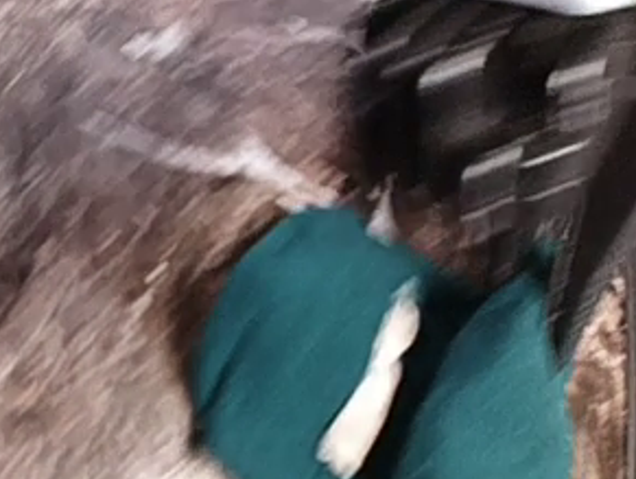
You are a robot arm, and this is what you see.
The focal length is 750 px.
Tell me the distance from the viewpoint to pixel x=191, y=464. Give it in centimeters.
Depth: 15.0 cm.

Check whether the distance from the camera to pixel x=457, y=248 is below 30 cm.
yes

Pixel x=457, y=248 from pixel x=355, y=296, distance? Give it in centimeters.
Close to 5.6 cm.

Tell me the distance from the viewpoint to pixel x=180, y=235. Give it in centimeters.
Estimated at 17.5 cm.

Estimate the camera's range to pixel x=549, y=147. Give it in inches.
Pixel x=549, y=147 sits about 5.9 in away.

